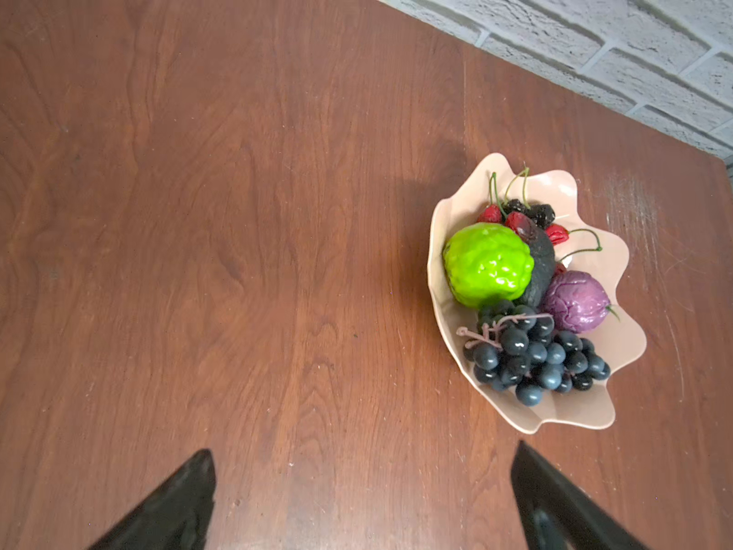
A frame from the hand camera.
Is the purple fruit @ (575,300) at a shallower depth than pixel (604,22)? yep
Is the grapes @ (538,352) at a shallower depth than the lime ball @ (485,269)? yep
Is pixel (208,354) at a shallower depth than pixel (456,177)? yep
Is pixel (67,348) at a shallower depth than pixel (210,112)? yep
